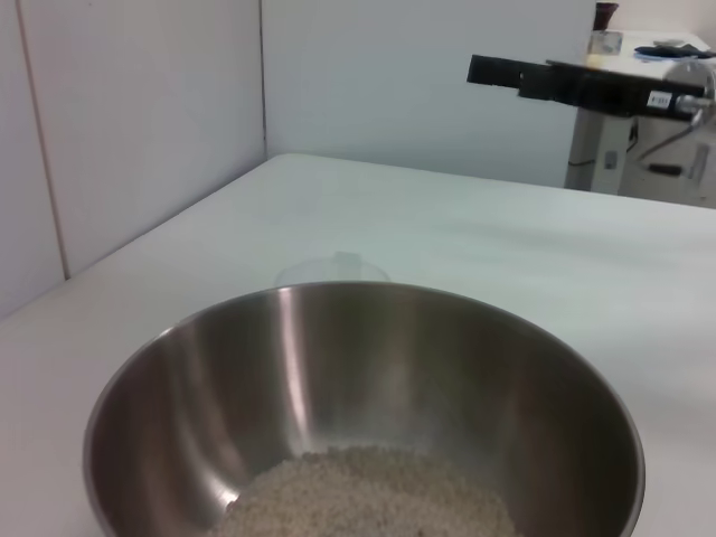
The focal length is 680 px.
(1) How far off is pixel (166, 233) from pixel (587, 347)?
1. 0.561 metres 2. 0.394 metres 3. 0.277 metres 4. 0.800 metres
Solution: 2
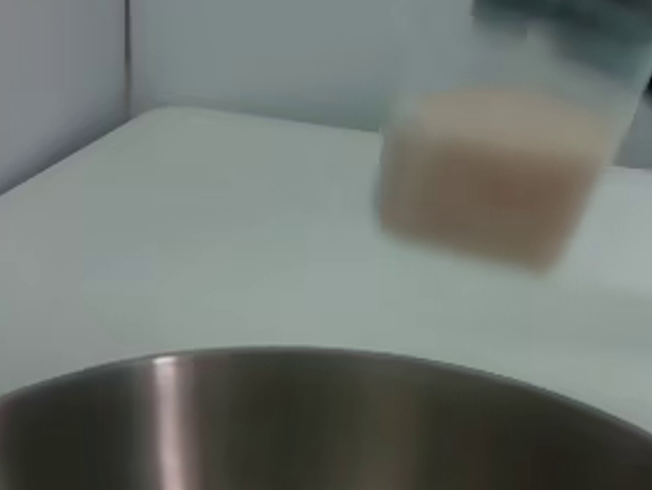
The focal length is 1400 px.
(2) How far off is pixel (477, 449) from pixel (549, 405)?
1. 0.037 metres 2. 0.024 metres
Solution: 2
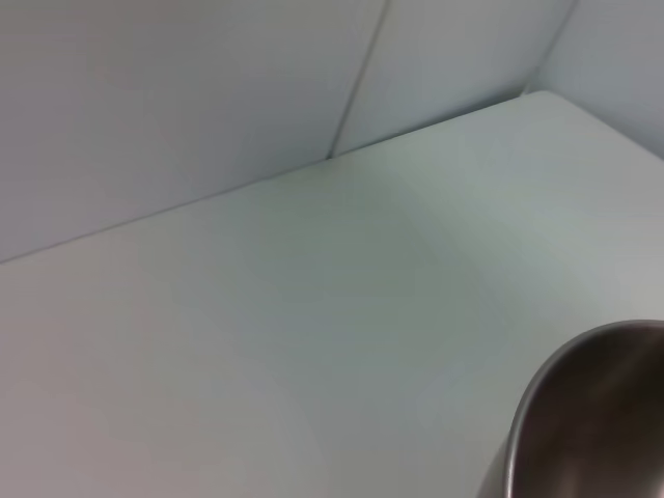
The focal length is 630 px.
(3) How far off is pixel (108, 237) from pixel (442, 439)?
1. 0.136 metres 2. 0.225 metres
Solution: 2
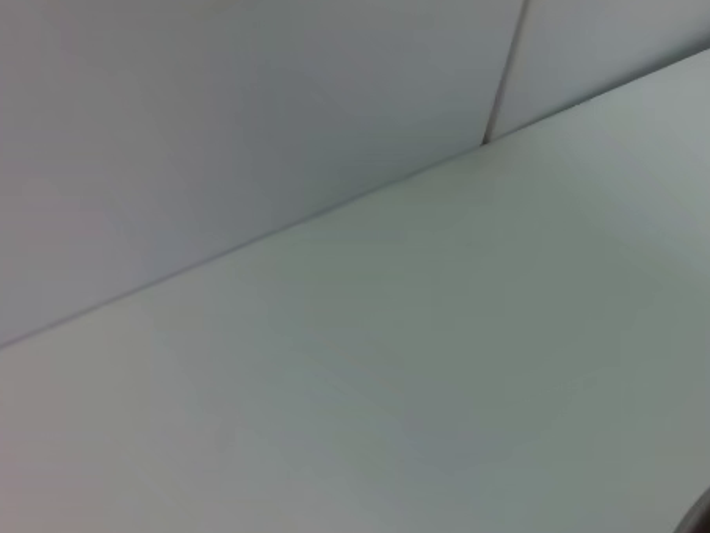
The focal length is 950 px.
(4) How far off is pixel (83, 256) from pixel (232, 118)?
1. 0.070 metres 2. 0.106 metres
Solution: 1
